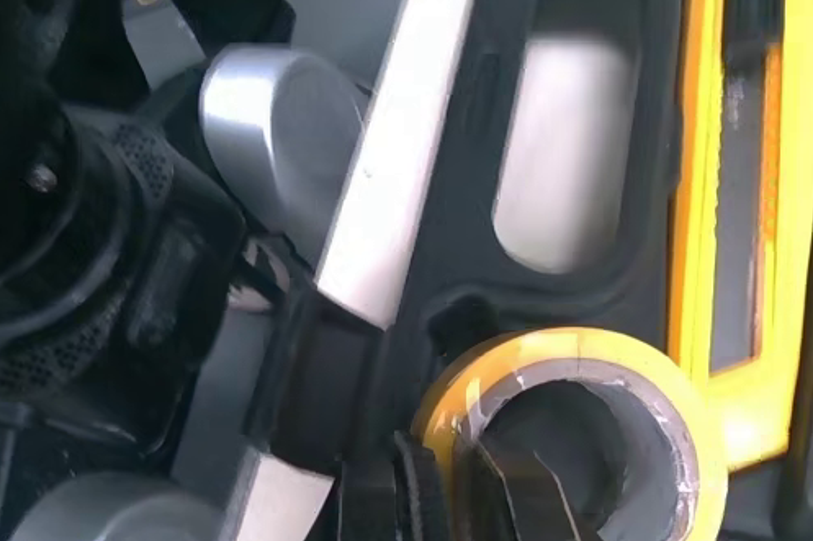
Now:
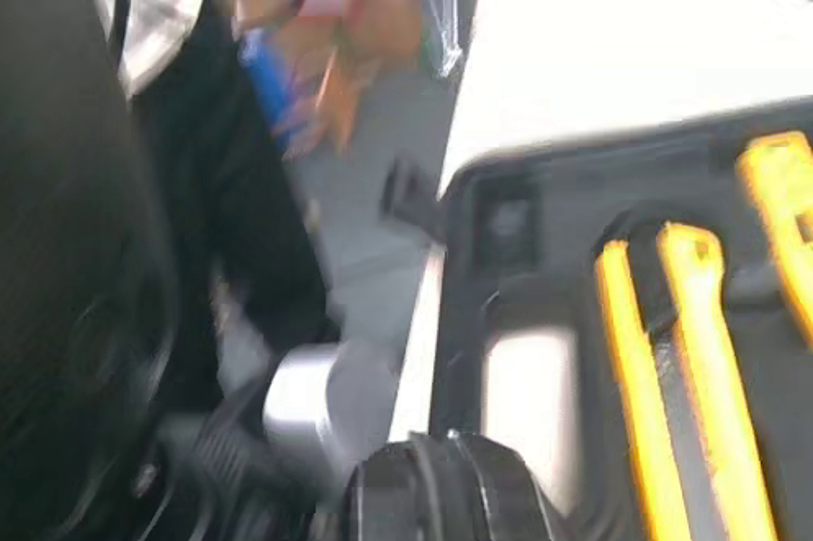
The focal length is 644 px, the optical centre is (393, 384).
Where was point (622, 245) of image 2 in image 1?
out of view
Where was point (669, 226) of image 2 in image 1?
out of view
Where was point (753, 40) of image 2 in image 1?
out of view
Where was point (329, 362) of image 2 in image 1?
[288, 66]
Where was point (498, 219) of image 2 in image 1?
out of view
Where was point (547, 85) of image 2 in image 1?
out of view
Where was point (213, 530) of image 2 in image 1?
[139, 248]
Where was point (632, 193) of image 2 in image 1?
out of view
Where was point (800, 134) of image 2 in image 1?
out of view
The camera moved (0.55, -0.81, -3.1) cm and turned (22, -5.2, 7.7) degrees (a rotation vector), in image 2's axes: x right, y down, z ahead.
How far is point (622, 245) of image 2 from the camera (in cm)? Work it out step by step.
Match in image 1: out of view, so can't triangulate
Depth by eye ≈ 20.5 cm
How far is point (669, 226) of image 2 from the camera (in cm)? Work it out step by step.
Match in image 1: out of view, so can't triangulate
Depth by eye ≈ 20.2 cm
